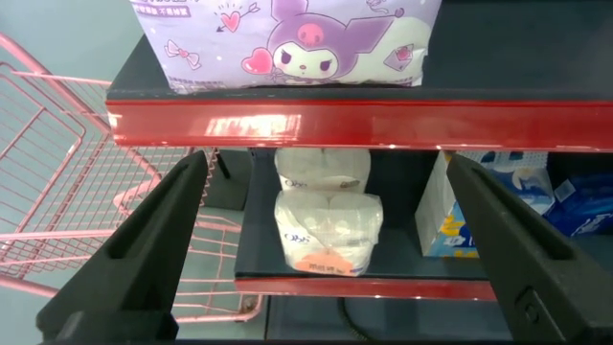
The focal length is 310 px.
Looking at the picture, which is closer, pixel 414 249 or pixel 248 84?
pixel 248 84

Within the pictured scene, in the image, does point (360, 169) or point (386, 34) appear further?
point (360, 169)

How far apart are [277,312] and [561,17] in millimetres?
953

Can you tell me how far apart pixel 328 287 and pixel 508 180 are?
1.142 feet

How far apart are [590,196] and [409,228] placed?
290 mm

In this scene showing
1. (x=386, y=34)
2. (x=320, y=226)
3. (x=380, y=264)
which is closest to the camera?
(x=386, y=34)

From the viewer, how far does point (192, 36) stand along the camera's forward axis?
0.653 ft

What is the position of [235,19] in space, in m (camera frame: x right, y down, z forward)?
(-0.042, -0.094, 0.186)

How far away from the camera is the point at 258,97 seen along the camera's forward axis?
241 mm

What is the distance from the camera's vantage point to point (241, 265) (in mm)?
593

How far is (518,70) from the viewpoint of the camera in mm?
250

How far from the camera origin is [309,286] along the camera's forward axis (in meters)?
0.584

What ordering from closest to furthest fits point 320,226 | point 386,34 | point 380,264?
point 386,34 → point 320,226 → point 380,264

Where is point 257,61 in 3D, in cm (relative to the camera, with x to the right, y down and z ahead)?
(-3.3, -7.8, 21.3)

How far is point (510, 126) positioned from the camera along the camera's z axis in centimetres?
24.1

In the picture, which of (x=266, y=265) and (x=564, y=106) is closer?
(x=564, y=106)

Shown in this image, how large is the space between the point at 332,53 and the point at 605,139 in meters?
0.220

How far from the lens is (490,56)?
0.860 ft

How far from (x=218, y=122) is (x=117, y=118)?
8.7cm

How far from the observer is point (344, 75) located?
22.2cm

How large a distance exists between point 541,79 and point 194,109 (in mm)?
276

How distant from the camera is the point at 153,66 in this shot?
26.6 cm

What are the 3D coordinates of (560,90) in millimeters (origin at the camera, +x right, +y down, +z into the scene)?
(196, -66, 237)
